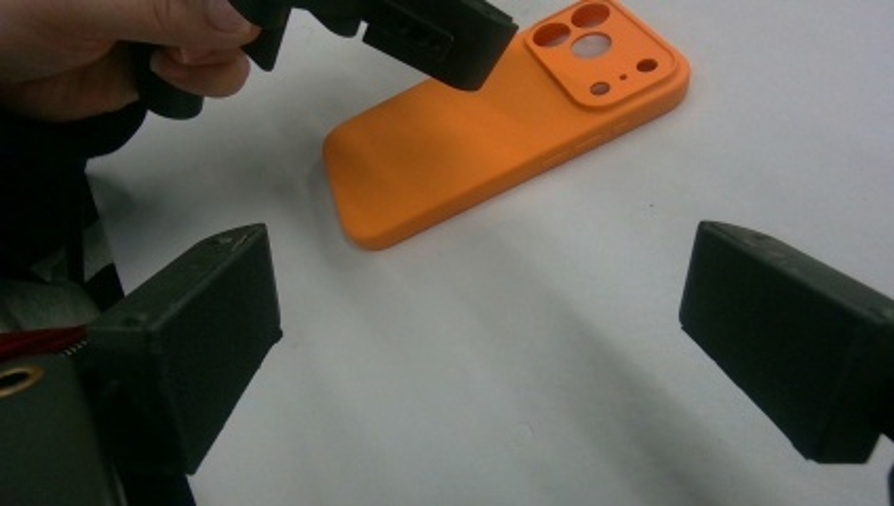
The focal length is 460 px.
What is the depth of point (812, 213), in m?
0.144
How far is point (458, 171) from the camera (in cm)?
18.3
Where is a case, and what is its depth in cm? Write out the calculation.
Pixel: (496, 131)
Edges: (335, 200), (661, 37)
Apparent size = √((661 − 335)² + (200 − 37)²) = 364 px
True size ≈ 14.9 cm
Distance = focal length × true size ÷ apparent size = 460 × 14.9 ÷ 364 = 18.8 cm
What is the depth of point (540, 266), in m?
0.164
